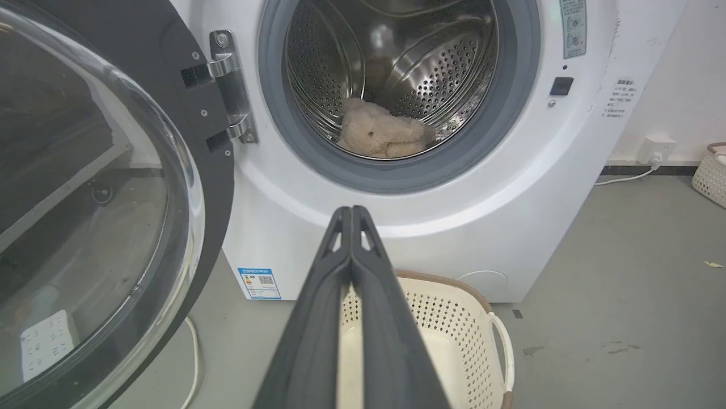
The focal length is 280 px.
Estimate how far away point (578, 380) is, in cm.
49.3
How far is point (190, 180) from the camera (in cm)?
24.8
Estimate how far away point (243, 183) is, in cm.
41.4
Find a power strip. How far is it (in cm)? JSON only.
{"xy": [57, 344], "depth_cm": 23.8}
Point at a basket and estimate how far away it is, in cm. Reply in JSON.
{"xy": [457, 320], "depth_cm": 52.3}
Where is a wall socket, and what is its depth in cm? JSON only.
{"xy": [659, 144], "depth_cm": 89.6}
